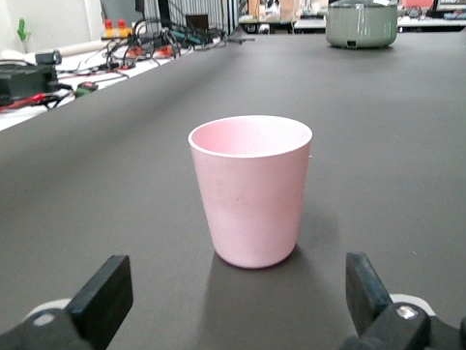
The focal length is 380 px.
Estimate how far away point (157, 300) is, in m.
0.213
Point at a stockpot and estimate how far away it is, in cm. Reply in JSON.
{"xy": [362, 20], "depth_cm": 122.3}
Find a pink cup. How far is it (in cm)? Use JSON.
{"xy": [250, 189], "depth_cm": 20.7}
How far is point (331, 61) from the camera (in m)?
1.036
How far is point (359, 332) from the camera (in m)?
0.134
